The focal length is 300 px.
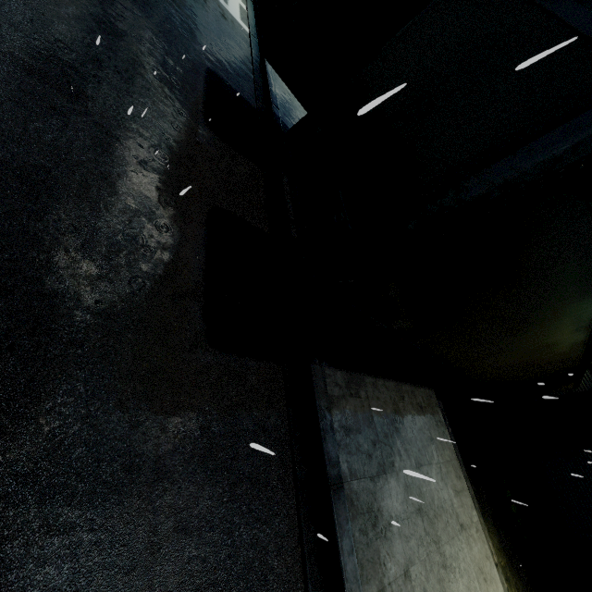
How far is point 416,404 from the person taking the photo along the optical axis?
7.24m

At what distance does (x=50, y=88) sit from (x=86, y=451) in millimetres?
4576

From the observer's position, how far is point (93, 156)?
3.96 meters

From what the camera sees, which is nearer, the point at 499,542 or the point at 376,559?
the point at 376,559

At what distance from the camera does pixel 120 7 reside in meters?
5.96

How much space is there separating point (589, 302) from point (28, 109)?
7895 mm

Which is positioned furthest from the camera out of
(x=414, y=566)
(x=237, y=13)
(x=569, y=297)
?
(x=237, y=13)

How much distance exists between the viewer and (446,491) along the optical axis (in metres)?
6.41

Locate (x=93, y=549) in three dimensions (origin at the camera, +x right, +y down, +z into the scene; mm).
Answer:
(-1611, 2024, 2359)

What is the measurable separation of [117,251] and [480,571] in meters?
8.84

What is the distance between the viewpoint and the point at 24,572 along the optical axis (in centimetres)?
207

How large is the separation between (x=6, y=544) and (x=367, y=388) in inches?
203

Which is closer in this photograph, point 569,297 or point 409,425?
point 569,297

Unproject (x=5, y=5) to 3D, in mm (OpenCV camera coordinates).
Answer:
(-3929, -3929, 3998)

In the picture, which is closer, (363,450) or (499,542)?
(363,450)

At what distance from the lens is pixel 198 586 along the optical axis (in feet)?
9.00

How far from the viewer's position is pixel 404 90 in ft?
9.93

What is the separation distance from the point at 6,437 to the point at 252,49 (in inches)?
522

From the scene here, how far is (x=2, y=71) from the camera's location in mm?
3557

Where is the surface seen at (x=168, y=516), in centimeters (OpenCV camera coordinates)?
(-121, 210, 282)

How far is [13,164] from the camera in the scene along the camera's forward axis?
3.19 metres

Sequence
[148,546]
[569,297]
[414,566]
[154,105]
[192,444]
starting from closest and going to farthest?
[148,546], [192,444], [569,297], [414,566], [154,105]

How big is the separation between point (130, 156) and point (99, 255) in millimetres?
1914
